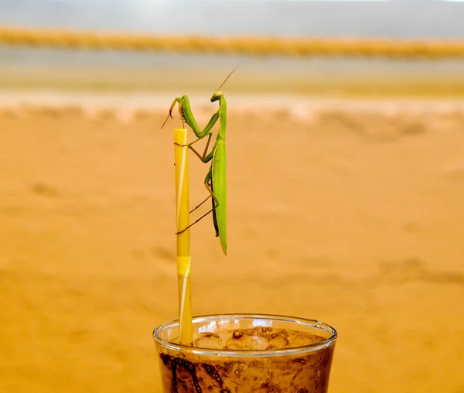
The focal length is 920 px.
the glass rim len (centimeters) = 7.9
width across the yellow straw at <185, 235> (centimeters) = 0.5
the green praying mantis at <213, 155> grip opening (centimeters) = 1.1
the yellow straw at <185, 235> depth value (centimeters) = 40.2
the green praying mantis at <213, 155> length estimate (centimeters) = 8.2
